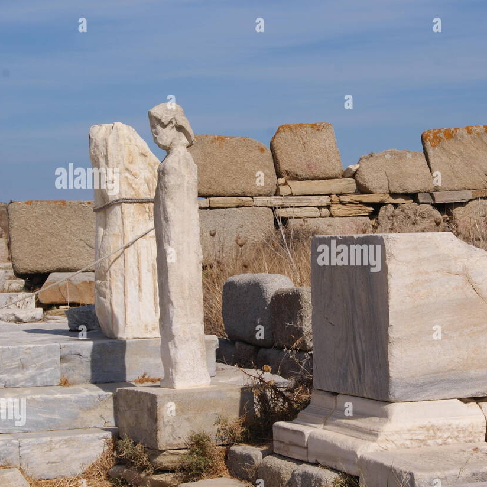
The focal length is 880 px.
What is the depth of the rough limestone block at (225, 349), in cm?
897.7
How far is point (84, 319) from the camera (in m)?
7.719
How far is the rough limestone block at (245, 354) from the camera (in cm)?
857.8
